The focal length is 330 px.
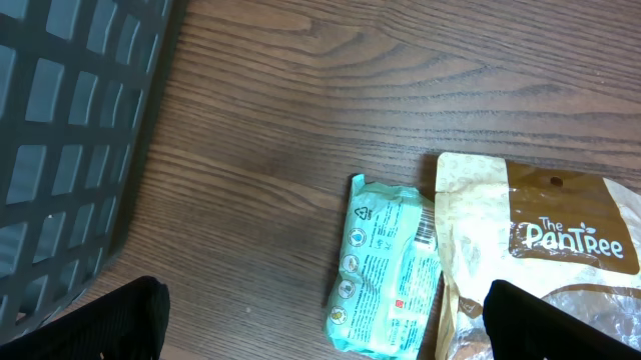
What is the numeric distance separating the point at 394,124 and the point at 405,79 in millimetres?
34

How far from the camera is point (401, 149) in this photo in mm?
244

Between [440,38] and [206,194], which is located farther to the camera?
[206,194]

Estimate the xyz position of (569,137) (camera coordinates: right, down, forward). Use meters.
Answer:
(0.181, -0.032, 0.235)

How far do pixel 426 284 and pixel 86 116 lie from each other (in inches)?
8.96

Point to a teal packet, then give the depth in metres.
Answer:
(386,270), 0.226 metres

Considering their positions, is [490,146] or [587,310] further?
[490,146]

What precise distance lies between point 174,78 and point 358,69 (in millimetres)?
141

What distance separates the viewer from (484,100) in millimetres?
237

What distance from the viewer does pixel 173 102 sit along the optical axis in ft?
0.828

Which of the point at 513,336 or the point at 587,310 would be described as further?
the point at 587,310

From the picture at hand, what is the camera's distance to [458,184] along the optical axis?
0.208 metres

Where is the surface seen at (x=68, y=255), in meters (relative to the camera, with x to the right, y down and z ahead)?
(-0.147, 0.043, 0.186)

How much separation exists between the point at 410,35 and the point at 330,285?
19.9 cm

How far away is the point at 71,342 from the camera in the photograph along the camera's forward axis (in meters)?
0.063

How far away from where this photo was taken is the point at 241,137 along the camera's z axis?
0.825 ft

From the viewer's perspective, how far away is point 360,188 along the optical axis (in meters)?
0.238

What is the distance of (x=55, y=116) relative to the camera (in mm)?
142

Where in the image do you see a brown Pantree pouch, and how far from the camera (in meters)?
[541, 240], 0.191 meters

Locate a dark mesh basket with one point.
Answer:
[70,131]
